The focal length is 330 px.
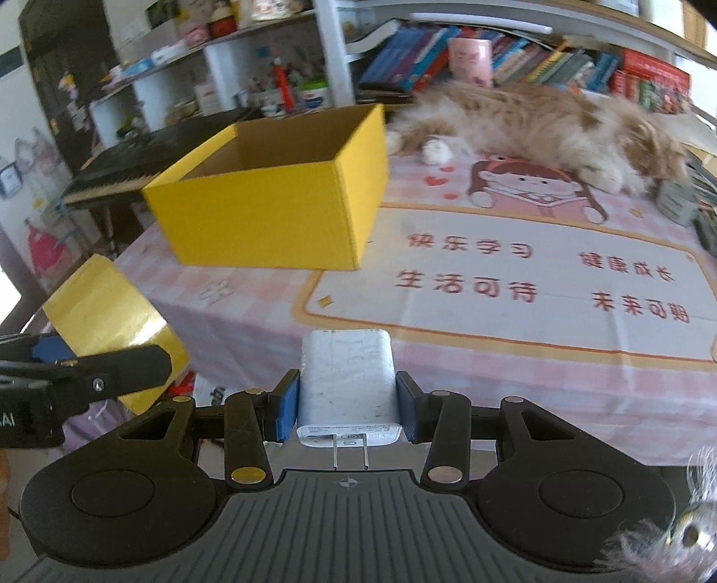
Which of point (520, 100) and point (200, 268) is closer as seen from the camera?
point (200, 268)

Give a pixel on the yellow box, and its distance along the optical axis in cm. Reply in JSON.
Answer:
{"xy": [274, 211], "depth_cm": 30.0}

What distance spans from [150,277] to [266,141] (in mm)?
264

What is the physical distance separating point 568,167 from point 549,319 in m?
0.350

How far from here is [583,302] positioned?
25.8cm

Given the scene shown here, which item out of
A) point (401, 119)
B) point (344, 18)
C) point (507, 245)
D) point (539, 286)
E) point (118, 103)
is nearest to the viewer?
point (539, 286)

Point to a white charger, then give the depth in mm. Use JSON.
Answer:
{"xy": [347, 381], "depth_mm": 124}

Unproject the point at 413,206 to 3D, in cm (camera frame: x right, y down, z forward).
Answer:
(8.6, -11.7, 40.9)

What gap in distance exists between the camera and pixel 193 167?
388mm

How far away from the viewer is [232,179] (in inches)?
11.14

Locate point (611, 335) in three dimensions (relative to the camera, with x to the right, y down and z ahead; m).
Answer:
(0.235, 0.033, 0.227)

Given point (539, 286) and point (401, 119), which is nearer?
point (539, 286)

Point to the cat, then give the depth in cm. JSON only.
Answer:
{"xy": [537, 121], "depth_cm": 41.6}

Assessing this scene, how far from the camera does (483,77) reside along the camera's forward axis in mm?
535

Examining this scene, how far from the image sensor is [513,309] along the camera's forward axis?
26.9 cm

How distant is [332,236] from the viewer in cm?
30.8

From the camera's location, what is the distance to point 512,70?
55.6cm

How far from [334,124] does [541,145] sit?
33.0 centimetres

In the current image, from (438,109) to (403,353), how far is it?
0.458 meters

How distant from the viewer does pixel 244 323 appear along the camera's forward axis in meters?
0.312
